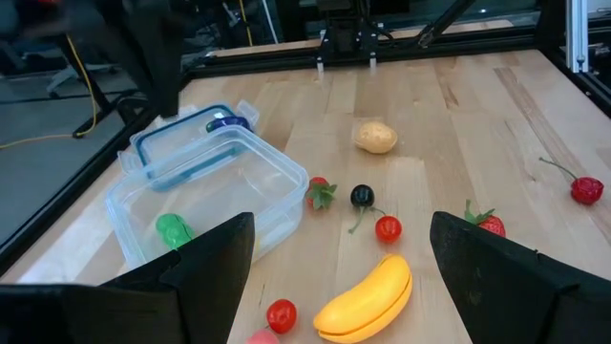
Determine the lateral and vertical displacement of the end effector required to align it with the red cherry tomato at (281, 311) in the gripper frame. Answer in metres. Left by 0.032 metres, down by 0.130 metres.
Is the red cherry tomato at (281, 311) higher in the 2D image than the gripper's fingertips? No.
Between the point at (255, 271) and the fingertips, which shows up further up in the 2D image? The fingertips.
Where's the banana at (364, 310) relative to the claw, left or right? Right.
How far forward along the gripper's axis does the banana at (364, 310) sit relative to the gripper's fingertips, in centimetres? 8.4 centimetres.
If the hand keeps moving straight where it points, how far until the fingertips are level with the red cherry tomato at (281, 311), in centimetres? 9.8 centimetres.
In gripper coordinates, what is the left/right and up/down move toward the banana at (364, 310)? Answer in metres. Right by 0.031 metres, down by 0.116 metres.
